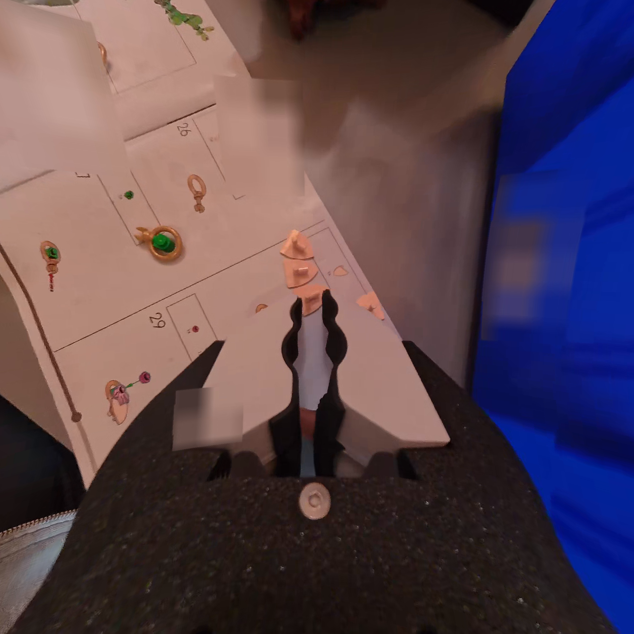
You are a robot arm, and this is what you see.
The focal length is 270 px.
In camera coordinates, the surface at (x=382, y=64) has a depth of 17.9cm.
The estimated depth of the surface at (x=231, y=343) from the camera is 9.2cm.
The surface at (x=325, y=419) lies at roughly 14.1cm from the camera.
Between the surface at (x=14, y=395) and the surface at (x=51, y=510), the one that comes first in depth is the surface at (x=14, y=395).
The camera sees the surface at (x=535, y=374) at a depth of 10.0cm.
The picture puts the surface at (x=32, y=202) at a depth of 15.3cm.
